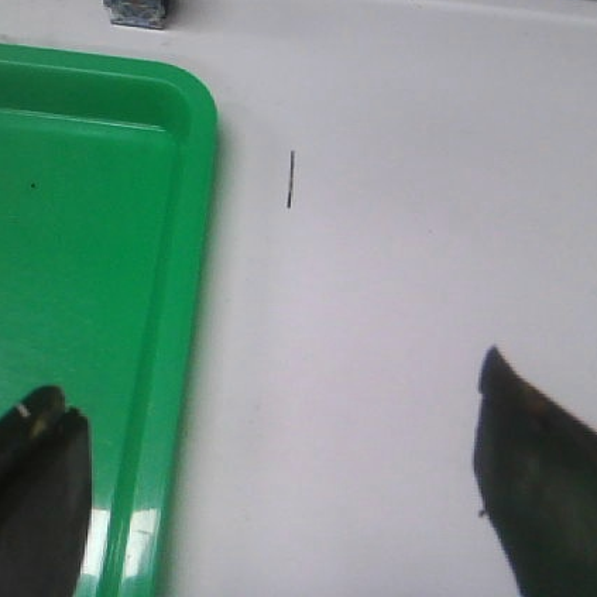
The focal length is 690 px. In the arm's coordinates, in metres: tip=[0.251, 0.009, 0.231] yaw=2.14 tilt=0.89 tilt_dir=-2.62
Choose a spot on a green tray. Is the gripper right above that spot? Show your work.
Green tray: at (11, 194)
Going straight down, the gripper lands at: (257, 564)
Error right in the image: about -0.128 m
Error up in the image: about 0.175 m
Image right, in the arm's axes = (cos(yaw), sin(yaw)) = (cos(2.14), sin(2.14)) = (-0.539, 0.842)
Image up, in the arm's axes = (-sin(yaw), cos(yaw)) = (-0.842, -0.539)
Move = error right * image right + error up * image up = -0.128 * (-0.539, 0.842) + 0.175 * (-0.842, -0.539) = (-0.078, -0.202) m
Goal = tip + move = (0.251, 0.009) + (-0.078, -0.202) = (0.173, -0.193) m
Length of the move = sqrt((-0.078)^2 + (-0.202)^2) = 0.217 m
Lined up (within 0.02 m)? 0.217 >= 0.02, so no
